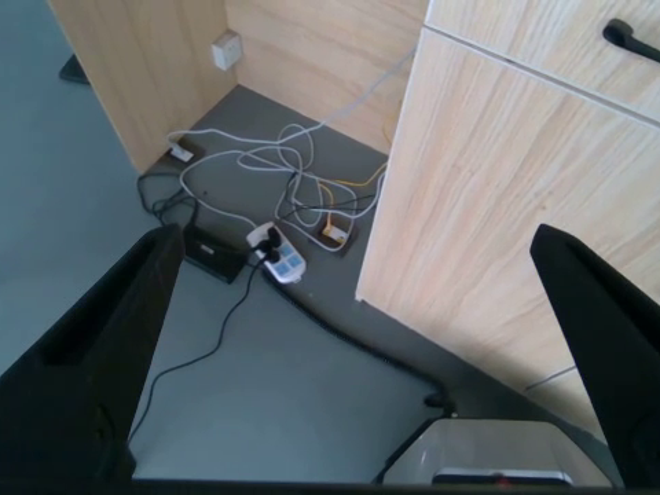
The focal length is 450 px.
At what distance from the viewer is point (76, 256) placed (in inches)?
41.84

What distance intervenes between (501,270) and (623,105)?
0.314 m

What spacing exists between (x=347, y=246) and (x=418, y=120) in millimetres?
583

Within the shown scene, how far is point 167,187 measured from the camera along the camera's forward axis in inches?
45.44

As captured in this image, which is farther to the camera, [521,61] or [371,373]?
[371,373]

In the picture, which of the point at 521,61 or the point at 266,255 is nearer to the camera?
the point at 521,61

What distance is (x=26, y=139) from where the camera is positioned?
3.953 ft

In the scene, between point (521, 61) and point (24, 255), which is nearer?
point (521, 61)

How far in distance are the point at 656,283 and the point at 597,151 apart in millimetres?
206

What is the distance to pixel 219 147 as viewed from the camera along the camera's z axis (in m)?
1.211

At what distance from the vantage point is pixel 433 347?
1.016 metres

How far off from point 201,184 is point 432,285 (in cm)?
65.3

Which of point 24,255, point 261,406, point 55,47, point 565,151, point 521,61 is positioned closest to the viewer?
point 521,61

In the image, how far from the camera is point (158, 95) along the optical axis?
109.1 centimetres

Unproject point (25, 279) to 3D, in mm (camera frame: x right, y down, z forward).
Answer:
(-684, 73, 1027)

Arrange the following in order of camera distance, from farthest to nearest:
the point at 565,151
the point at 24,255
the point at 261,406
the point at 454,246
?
1. the point at 24,255
2. the point at 261,406
3. the point at 454,246
4. the point at 565,151

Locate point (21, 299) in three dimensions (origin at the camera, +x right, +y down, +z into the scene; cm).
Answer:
(-67.9, 11.4, 100.5)

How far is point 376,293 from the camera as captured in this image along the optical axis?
0.945 meters

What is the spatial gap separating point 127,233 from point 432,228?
76.2cm

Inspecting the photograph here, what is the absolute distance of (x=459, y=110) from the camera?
508mm

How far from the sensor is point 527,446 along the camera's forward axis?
29.16 inches

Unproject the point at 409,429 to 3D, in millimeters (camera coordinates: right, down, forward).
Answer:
(164, 376, 942)

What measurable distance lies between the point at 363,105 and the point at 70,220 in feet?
2.505
